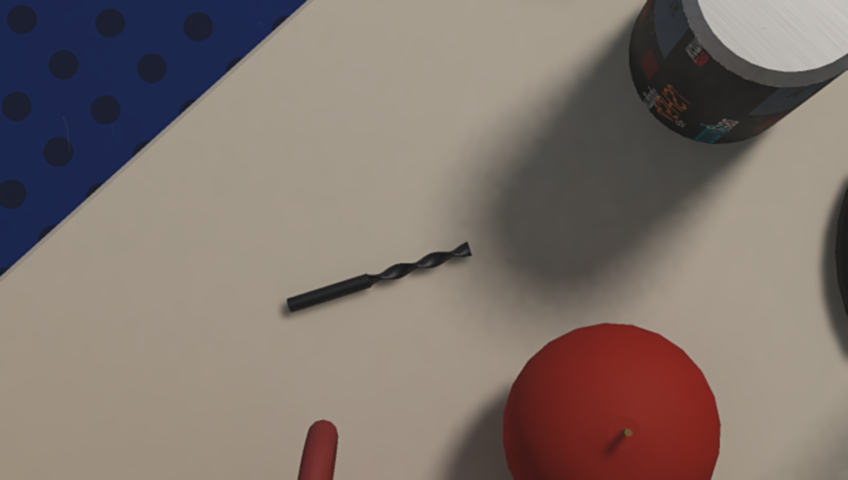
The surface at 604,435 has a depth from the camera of 58cm.
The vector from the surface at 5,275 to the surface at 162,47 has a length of 88cm.
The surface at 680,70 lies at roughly 59cm from the camera.
